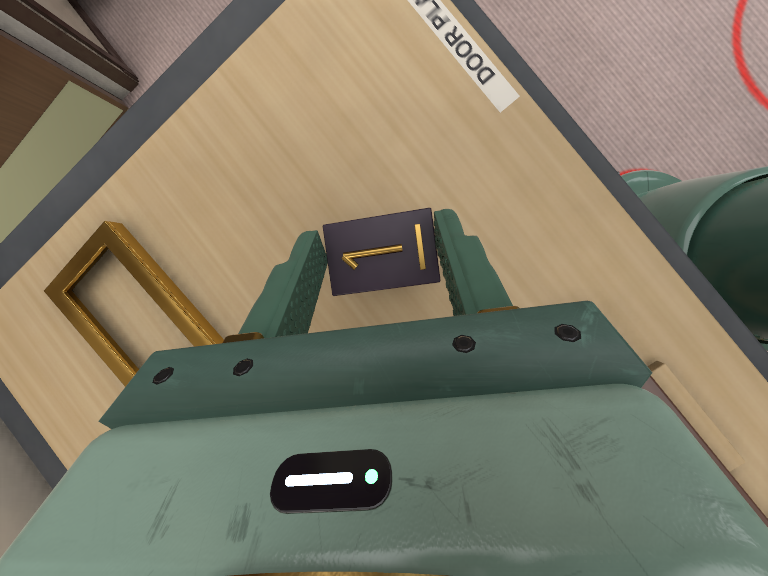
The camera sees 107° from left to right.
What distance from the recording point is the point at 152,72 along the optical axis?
3.757 ft

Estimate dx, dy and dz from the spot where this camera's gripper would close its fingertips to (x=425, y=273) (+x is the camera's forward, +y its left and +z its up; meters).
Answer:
(0.000, -0.025, -0.019)

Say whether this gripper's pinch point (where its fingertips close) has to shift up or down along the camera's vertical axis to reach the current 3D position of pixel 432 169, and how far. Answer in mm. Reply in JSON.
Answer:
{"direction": "up", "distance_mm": 56}

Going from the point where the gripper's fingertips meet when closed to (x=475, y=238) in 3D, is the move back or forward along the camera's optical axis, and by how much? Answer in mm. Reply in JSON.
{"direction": "back", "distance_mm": 37}

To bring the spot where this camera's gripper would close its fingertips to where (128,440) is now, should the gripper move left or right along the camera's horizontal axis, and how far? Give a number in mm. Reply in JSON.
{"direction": "left", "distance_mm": 47}

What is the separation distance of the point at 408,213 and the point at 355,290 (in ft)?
0.165

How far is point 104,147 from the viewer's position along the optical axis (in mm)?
237

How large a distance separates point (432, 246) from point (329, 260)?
56 mm

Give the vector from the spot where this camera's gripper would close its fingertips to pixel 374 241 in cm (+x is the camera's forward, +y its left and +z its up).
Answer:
(0.2, 0.2, -0.2)

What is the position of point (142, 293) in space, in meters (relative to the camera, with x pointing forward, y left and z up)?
(0.230, 0.197, -0.004)

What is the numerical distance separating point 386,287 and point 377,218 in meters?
0.037

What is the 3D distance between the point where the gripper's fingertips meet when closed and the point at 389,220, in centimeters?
1.1

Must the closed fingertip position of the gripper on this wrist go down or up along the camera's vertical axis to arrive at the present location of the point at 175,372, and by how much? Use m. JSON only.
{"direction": "down", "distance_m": 0.047}

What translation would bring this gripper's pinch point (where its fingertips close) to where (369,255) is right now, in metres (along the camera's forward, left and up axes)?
(0.001, 0.005, -0.010)

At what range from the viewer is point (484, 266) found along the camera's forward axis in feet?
0.324

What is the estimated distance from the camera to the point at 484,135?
0.635 feet

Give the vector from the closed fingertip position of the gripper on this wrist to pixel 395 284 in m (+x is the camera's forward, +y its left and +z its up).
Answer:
(0.002, -0.009, -0.025)

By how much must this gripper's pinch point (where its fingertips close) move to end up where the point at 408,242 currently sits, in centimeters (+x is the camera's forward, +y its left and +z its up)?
(0.0, -1.6, -0.3)

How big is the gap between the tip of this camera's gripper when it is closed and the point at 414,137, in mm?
96

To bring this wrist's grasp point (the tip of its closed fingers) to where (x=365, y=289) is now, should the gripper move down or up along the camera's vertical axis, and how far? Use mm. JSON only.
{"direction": "down", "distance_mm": 28}
